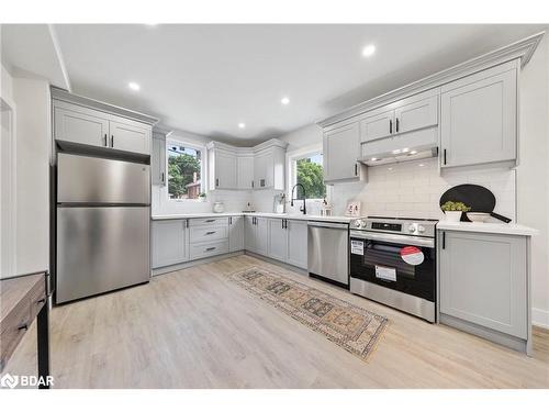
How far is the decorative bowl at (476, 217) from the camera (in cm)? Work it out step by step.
Edges: (466, 215), (489, 216)
Physical span ≈ 22.0 cm
Span in pixels = √((489 − 466)² + (216 − 215)²) = 23 px
Focal length ≈ 200 px
Depth = focal length × physical span / span in pixels = 200 × 22.0 / 23 = 191.3 cm
